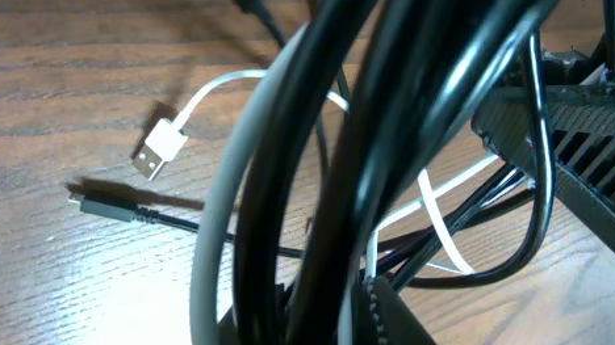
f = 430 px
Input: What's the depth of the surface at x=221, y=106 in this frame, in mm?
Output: 206 mm
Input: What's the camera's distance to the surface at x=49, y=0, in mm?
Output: 169 mm
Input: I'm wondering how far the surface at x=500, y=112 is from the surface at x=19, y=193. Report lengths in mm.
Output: 183 mm
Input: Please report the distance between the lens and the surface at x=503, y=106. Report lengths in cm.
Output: 11.2 cm
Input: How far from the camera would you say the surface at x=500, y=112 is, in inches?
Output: 4.5 in
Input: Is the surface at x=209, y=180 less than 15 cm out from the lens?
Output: no
